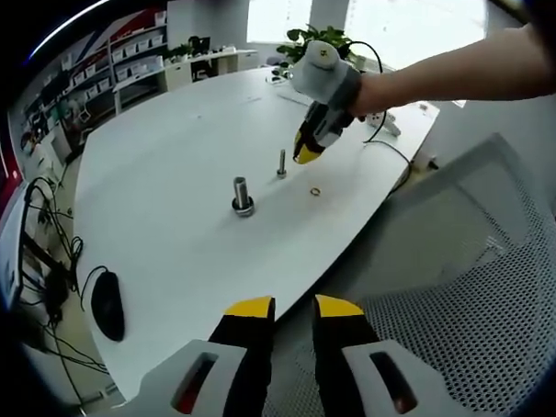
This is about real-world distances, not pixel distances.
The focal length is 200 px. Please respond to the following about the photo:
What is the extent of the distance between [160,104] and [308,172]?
0.824 meters

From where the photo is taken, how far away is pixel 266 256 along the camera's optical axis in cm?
27.3

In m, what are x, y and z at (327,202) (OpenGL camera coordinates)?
(0.089, 0.011, -0.342)

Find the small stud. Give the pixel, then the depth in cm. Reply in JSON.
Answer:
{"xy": [281, 163], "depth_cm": 35.5}

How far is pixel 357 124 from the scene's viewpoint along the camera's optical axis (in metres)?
0.576

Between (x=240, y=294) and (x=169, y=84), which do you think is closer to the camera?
(x=240, y=294)

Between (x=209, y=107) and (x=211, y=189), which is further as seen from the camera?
(x=209, y=107)

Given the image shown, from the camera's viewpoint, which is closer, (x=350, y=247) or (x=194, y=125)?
(x=350, y=247)

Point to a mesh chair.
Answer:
(481, 291)

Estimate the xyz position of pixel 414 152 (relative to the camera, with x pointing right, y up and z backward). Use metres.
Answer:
(0.447, 0.190, -0.505)

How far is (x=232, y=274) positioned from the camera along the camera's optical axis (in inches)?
9.96

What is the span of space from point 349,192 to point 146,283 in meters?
0.393

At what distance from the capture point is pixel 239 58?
259.3 cm

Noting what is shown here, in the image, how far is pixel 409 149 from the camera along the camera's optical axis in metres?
0.511

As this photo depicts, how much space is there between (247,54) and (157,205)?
3573 mm

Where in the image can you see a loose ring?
[314,190]

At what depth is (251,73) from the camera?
40.96 inches

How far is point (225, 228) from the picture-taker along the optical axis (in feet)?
0.984

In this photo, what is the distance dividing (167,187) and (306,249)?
0.976 ft

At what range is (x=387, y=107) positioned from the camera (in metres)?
0.206
